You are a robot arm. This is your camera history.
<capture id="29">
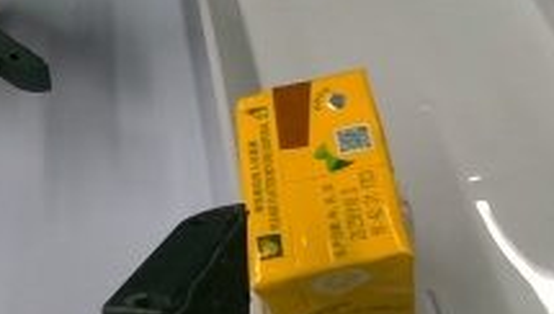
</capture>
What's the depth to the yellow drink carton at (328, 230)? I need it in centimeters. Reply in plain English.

The depth at the yellow drink carton at (328, 230) is 13.9cm.

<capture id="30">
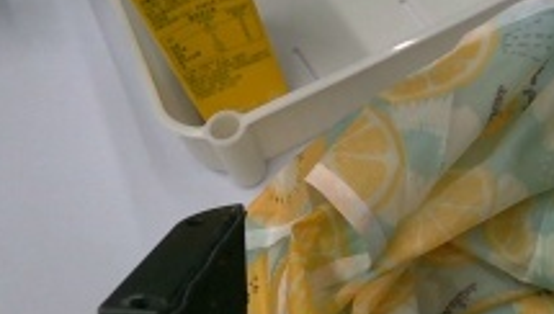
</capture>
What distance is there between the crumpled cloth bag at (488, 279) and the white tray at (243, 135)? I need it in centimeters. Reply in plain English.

In the real scene, the crumpled cloth bag at (488, 279) and the white tray at (243, 135) are separated by 11.0cm, point to point.

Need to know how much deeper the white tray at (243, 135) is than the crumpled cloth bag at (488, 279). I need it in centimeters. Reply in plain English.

Along the viewing axis, the white tray at (243, 135) lies beyond the crumpled cloth bag at (488, 279) by 3.3cm.

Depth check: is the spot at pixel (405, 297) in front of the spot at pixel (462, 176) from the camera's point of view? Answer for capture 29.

Yes.

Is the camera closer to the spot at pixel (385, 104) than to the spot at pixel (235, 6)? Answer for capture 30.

Yes.

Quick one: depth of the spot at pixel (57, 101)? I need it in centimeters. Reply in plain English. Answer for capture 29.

From where the picture was taken, the spot at pixel (57, 101) is about 34.4cm away.

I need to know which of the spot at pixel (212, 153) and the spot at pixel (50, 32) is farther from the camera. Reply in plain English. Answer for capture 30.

Looking at the spot at pixel (212, 153) and the spot at pixel (50, 32), the one further back is the spot at pixel (50, 32).

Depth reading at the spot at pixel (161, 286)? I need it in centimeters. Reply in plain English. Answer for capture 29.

The camera sees the spot at pixel (161, 286) at a depth of 7.3cm.

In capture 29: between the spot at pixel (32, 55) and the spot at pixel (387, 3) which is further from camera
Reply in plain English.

Of the spot at pixel (32, 55) and the spot at pixel (387, 3), the more remote from the camera is the spot at pixel (387, 3).

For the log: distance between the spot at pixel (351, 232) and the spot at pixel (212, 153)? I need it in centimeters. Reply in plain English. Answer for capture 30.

The vector from the spot at pixel (351, 232) to the spot at pixel (212, 153) has a length of 8.5cm.

